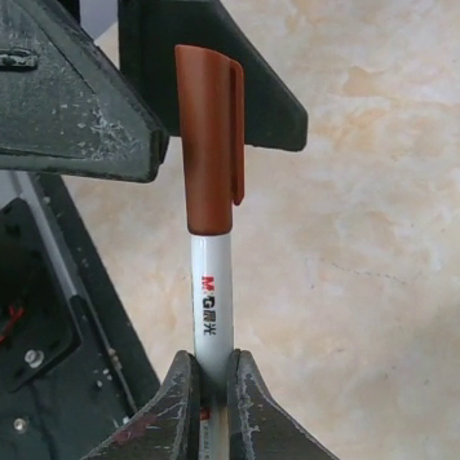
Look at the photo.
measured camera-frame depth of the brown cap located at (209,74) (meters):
0.120
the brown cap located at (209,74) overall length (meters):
0.040
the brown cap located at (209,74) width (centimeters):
1.4
